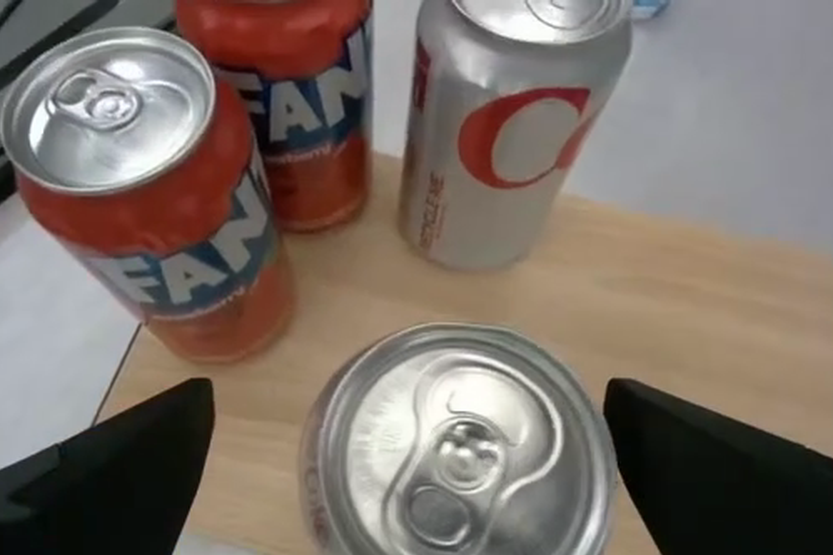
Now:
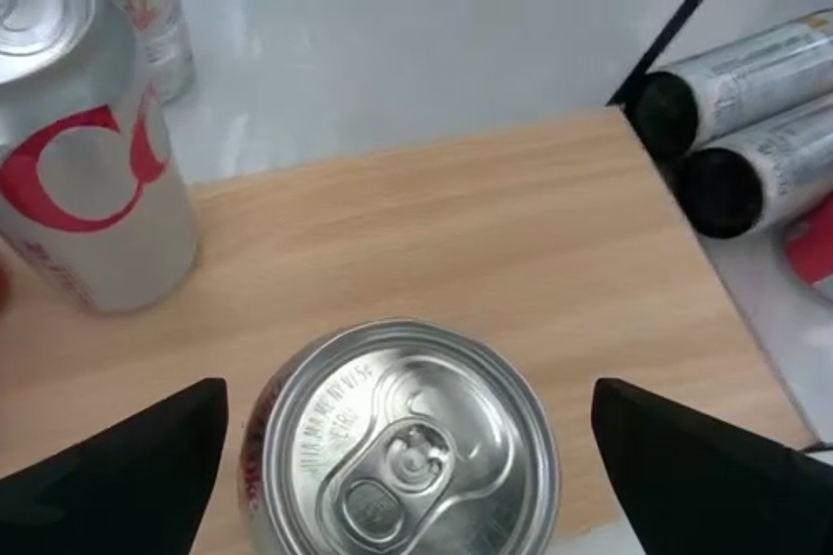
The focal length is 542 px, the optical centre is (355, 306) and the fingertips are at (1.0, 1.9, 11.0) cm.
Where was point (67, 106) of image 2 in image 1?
[562, 78]
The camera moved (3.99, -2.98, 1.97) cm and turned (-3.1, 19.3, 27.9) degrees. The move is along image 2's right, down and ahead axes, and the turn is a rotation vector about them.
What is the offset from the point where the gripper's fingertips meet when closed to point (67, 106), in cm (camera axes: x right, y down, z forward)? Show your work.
In image 1: (562, 78)
Lens distortion: small
Without the rotation = (562, 78) rotated by (3.1, -19.3, -27.9) degrees = (246, 25)
Shift in x = 246 - 67 = 179 px
Pixels from centre = 246 - 355 = -109 px
Depth = (focal length · move right - pixels from centre · move ahead) / shift = (542 · 3.99 - (-109) · 1.97) / 179 = (2162.58 - (-214.73)) / 179 = 2377.31 / 179 = 13.3 cm
Right of the camera = (x - centre x) · depth / focal length = (67 - 355) · 13.3 / 542 = -7.1 cm
Down from the camera = (y - centre y) · depth / focal length = (106 - 306) · 13.3 / 542 = -4.9 cm
Offset = (right, down, depth) - fingertips = (-7.1, -4.9, 13.3) - (1.0, 1.9, 11.0) = (-8.1, -6.8, 2.3) cm
Would the fingertips close on that exact spot? no
